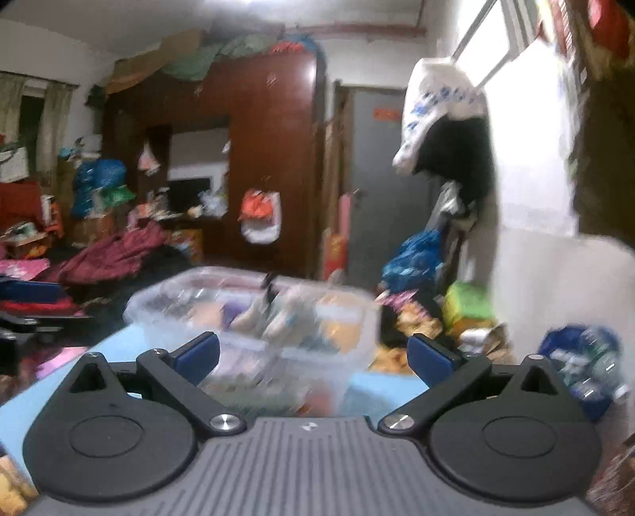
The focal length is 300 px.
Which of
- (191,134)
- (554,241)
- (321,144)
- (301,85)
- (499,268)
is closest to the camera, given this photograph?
(554,241)

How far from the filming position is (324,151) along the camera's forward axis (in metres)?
2.63

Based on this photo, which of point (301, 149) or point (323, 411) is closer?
point (323, 411)

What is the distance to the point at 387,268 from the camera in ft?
5.25

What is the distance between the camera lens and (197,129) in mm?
2865

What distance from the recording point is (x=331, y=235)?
8.800 feet

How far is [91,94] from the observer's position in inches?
101.51

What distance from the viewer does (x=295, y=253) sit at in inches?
100.22

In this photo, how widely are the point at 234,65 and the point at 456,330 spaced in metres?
2.77

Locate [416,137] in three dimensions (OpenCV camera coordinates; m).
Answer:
(0.416, -0.516, 1.070)

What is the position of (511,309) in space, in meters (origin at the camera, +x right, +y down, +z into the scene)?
(0.711, 0.158, 0.887)

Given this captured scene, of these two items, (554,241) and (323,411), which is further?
(554,241)

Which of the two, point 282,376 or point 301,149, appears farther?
point 301,149

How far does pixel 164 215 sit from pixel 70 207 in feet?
4.14

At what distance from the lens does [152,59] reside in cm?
236.7

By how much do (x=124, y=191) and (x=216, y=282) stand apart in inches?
118.68

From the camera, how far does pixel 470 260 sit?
4.593 feet

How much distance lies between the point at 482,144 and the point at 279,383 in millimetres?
1335

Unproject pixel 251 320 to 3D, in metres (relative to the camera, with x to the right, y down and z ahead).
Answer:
(-0.064, 0.057, 0.297)

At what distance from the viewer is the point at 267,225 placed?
2484mm

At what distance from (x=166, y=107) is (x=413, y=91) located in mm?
2558

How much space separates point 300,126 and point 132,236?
5.325 ft

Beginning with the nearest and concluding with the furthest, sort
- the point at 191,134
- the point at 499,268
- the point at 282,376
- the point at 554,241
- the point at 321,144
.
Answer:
the point at 282,376, the point at 554,241, the point at 499,268, the point at 321,144, the point at 191,134
